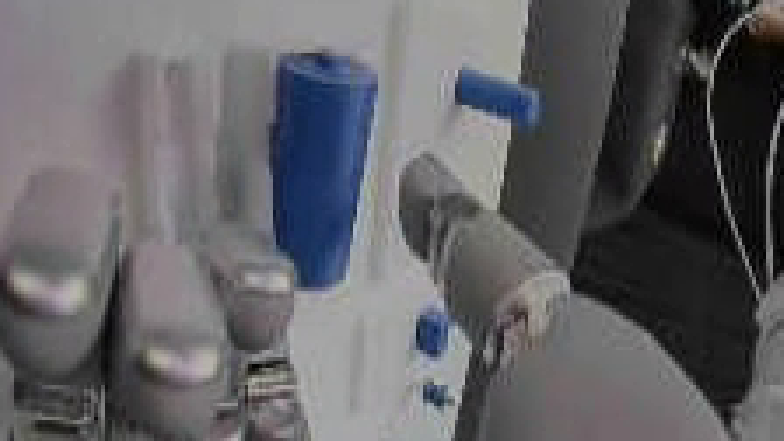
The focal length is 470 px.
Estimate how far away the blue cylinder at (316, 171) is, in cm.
14.0
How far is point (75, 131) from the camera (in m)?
0.106
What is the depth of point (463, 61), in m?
0.230
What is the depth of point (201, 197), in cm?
13.9
